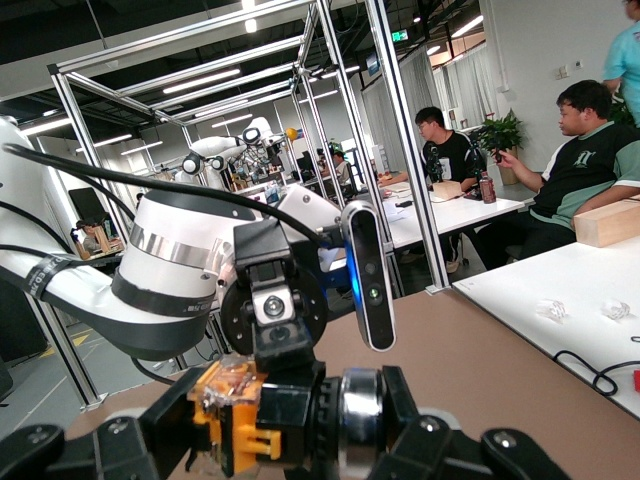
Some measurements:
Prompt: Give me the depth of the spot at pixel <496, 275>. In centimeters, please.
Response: It's 125.2cm away.

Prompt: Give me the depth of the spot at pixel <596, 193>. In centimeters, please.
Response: It's 183.3cm away.

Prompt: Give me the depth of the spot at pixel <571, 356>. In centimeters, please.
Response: It's 78.1cm away.

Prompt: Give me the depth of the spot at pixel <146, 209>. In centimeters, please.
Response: It's 30.1cm away.

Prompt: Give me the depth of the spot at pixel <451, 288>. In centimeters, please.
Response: It's 126.5cm away.

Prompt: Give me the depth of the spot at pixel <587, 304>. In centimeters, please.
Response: It's 94.0cm away.

